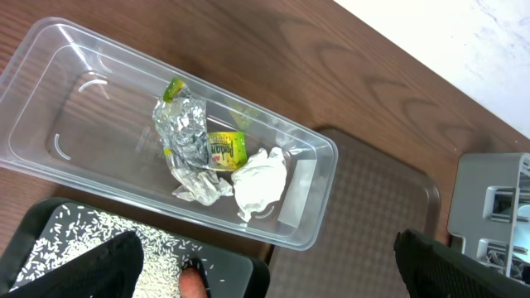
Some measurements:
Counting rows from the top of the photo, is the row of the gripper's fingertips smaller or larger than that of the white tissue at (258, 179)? The row number is larger for the gripper's fingertips.
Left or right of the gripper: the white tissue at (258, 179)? The white tissue at (258, 179)? left.
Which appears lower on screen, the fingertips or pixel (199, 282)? In the photo, pixel (199, 282) appears lower than the fingertips.
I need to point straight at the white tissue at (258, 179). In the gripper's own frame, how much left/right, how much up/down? Shift 11 mm left and 118 mm down.
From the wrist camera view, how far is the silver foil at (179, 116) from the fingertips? 211 mm away.
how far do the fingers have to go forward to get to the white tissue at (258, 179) Close to 229 mm.
